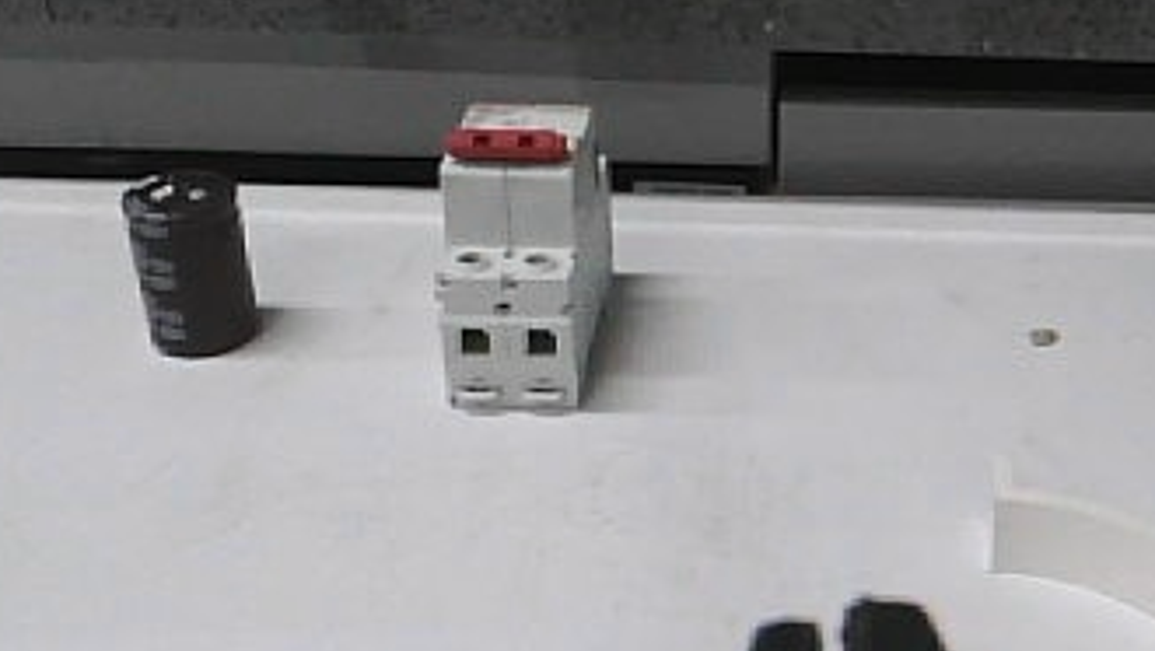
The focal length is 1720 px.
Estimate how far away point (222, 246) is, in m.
0.48
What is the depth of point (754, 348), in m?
0.50
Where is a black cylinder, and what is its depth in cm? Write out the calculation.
Pixel: (187, 267)
Edge pixels: (174, 174), (209, 360)
Apparent size = √((209 − 174)² + (360 − 174)²) = 189 px
Real size ≈ 5.3 cm
Distance from the camera = focal length × real size / apparent size = 1720 × 5.3 / 189 = 48.2 cm
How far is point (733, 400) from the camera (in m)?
0.48
